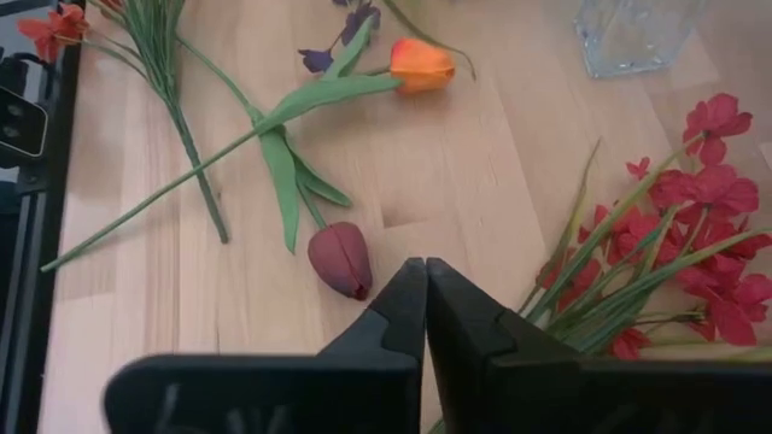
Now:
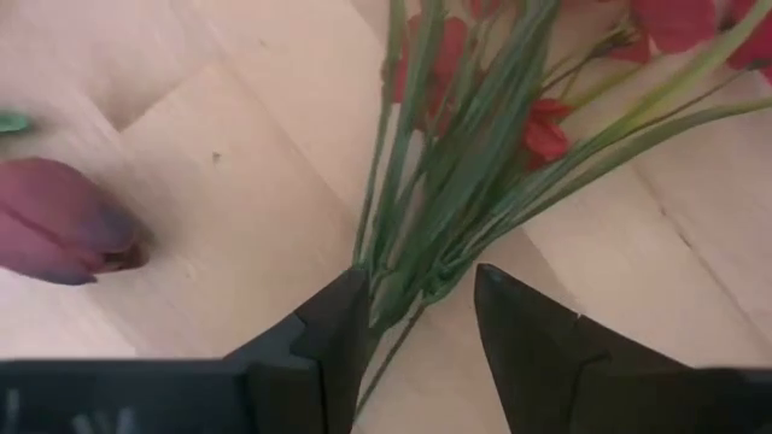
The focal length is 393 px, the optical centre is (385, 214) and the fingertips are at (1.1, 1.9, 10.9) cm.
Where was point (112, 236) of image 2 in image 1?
[368, 280]
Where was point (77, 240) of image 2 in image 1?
[358, 274]
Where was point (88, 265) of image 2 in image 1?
[354, 290]
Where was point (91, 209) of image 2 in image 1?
[368, 261]
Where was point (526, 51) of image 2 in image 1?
[632, 298]
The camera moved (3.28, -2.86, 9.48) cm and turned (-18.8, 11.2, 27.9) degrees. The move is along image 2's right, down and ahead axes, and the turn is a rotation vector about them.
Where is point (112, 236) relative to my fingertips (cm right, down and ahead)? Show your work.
Match in image 1: (368, 280)
Lens distortion: small
Corrected for the turn = (368, 280) rotated by (18.8, -11.2, -27.9) degrees = (294, 174)
Parallax in x = 294 - 112 = 182 px
Pixels from centre = 294 - 385 = -91 px
Depth = (focal length × move right - pixels from centre × move ahead) / parallax = (393 × 3.28 - (-91) × 9.48) / 182 = (1289.04 - (-862.68)) / 182 = 2151.72 / 182 = 11.8 cm
Right of the camera = (x - centre x) × depth / focal length = (112 - 385) × 11.8 / 393 = -8.2 cm
Down from the camera = (y - centre y) × depth / focal length = (236 - 214) × 11.8 / 393 = 0.7 cm
From the fingertips = (right, down, depth) - fingertips = (-8.2, 0.7, 11.8) - (1.1, 1.9, 10.9) = (-9.3, -1.2, 0.9) cm
Between the fingers? no
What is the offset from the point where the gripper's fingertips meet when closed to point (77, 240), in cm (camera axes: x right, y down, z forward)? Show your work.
Match in image 1: (358, 274)
Lens distortion: small
Corrected for the turn = (358, 274) rotated by (18.8, -11.2, -27.9) degrees = (282, 173)
Parallax in x = 282 - 77 = 205 px
Pixels from centre = 282 - 385 = -103 px
Depth = (focal length × move right - pixels from centre × move ahead) / parallax = (393 × 3.28 - (-103) × 9.48) / 205 = (1289.04 - (-976.44)) / 205 = 2265.48 / 205 = 11.1 cm
Right of the camera = (x - centre x) × depth / focal length = (77 - 385) × 11.1 / 393 = -8.7 cm
Down from the camera = (y - centre y) × depth / focal length = (240 - 214) × 11.1 / 393 = 0.7 cm
From the fingertips = (right, down, depth) - fingertips = (-8.7, 0.7, 11.1) - (1.1, 1.9, 10.9) = (-9.8, -1.2, 0.2) cm
Between the fingers? no
